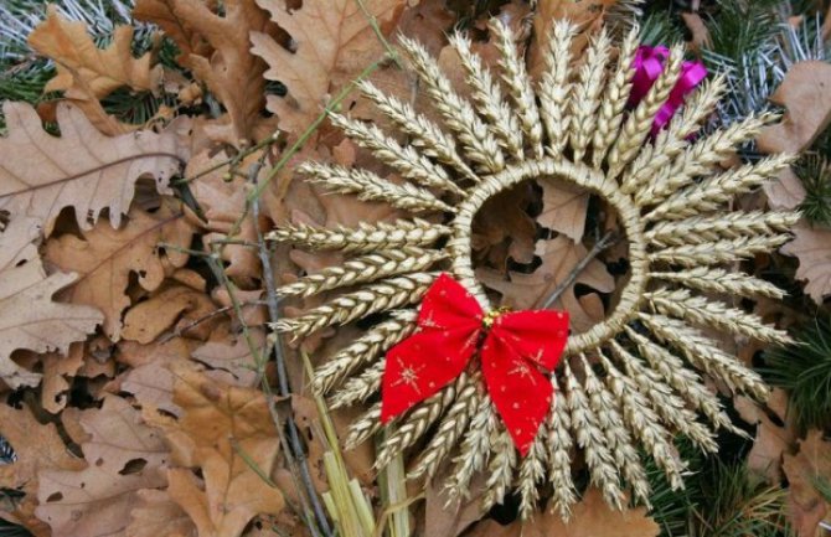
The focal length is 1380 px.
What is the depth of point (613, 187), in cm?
63.7
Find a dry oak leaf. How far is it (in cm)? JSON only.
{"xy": [122, 258], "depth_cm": 67.8}
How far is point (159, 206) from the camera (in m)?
0.695
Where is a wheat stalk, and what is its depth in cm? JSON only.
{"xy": [362, 236], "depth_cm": 63.1}
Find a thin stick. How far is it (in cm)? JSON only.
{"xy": [581, 268], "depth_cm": 65.5}
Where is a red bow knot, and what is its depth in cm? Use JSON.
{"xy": [497, 351], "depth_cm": 62.4}
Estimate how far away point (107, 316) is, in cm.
67.2
